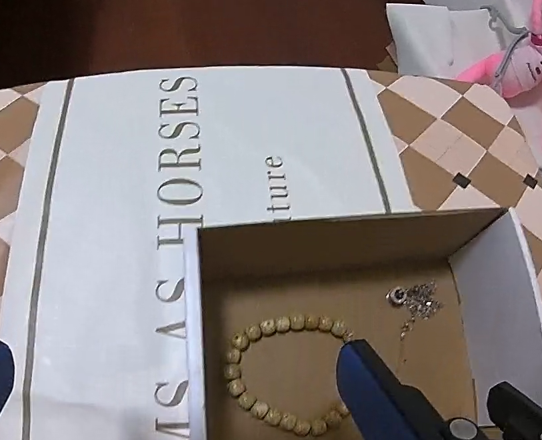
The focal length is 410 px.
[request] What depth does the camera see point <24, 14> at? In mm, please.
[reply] Estimated at 968 mm.
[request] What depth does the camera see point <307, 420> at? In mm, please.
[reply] Estimated at 204 mm.
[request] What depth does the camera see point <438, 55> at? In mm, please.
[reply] Estimated at 770 mm.
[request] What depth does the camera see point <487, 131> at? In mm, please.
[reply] Estimated at 332 mm.
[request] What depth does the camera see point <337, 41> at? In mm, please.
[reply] Estimated at 1059 mm.
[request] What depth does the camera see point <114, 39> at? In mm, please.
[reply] Estimated at 948 mm.
